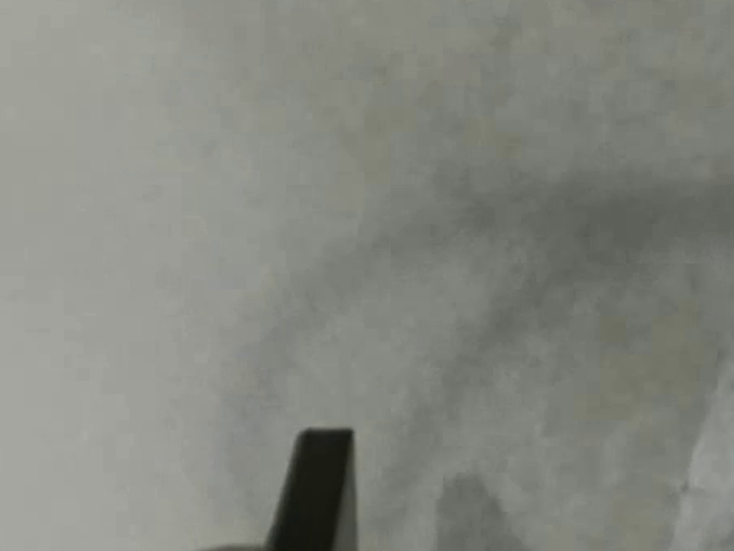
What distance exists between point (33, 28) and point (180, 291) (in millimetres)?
48

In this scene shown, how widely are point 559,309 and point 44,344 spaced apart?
0.281 feet

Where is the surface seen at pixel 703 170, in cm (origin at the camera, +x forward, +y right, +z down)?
(16.9, 4.8, -1.5)

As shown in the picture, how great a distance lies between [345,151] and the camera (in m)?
0.19

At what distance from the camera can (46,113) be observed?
0.661ft

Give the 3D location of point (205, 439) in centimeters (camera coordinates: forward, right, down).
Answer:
(20.2, -2.7, 2.8)

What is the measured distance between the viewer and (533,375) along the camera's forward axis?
185 mm

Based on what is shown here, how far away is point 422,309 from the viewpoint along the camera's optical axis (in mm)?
192

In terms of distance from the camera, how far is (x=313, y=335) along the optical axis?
0.20 metres

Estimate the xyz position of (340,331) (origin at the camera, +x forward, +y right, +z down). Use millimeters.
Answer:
(196, -4, 9)

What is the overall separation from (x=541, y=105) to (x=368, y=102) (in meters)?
0.03

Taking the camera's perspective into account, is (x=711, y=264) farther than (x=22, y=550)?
No

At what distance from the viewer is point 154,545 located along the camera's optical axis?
20.4 cm

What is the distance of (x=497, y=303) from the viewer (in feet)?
0.61

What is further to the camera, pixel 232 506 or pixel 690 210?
pixel 232 506

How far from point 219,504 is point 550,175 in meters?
0.08

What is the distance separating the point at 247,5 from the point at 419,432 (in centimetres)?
7.4

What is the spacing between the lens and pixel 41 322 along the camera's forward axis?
8.00 inches

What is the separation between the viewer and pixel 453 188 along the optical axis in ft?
0.62

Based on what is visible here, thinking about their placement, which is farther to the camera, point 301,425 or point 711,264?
point 301,425
